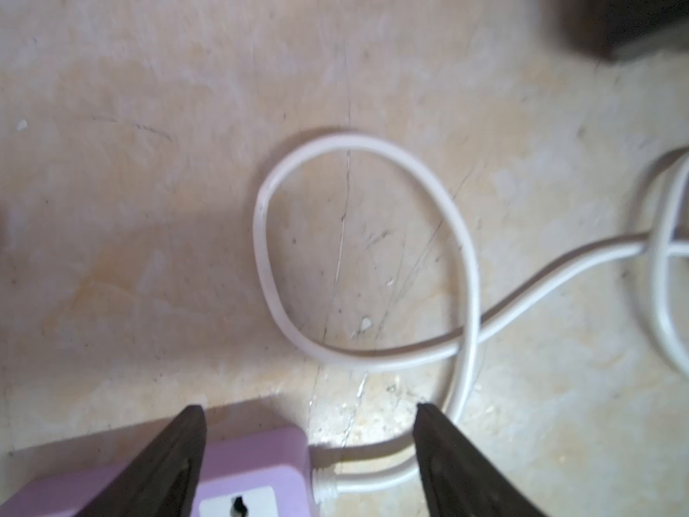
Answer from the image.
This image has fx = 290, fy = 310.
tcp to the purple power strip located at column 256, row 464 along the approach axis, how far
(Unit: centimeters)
About 1.8cm, forward only.
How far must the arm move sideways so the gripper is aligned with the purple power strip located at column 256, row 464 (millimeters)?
24mm to the left or so.
